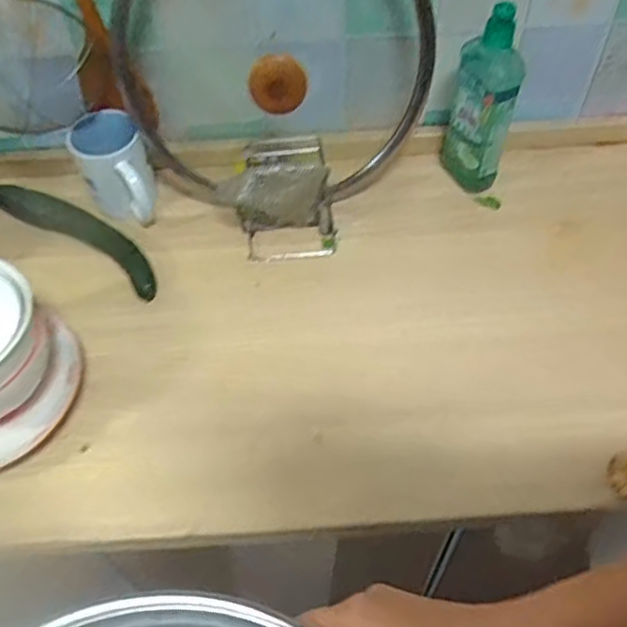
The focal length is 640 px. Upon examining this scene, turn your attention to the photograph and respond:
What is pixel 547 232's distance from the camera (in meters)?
0.756

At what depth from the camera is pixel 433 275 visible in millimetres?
717

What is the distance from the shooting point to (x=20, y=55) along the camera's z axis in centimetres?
67.7

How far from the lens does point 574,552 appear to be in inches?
28.86

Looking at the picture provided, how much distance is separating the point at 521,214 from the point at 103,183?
0.485 m

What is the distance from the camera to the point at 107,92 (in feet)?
2.443

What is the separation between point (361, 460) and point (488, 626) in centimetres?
29.8

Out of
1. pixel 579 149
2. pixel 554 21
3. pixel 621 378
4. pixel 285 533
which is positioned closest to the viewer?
pixel 285 533

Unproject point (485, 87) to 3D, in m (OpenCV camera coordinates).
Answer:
(0.178, -0.234, 0.680)

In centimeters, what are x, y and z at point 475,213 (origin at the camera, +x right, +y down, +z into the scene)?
(19.3, -11.9, 77.0)

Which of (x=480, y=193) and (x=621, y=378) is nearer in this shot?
(x=621, y=378)

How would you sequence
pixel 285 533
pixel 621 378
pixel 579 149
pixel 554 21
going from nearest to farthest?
pixel 285 533 < pixel 621 378 < pixel 554 21 < pixel 579 149

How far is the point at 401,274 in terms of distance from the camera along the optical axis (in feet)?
2.378

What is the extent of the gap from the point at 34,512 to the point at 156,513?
0.113m

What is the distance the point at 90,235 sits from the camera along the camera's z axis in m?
0.749

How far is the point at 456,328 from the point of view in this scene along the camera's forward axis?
0.679 meters

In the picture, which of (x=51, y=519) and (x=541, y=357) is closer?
(x=51, y=519)

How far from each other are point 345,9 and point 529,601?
608 mm

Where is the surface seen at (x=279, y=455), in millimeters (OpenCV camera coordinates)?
(-32, 134, 598)

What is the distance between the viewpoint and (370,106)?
77.5 cm

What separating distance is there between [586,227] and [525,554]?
0.392m

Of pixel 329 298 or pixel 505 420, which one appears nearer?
pixel 505 420

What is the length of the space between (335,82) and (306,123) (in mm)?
61
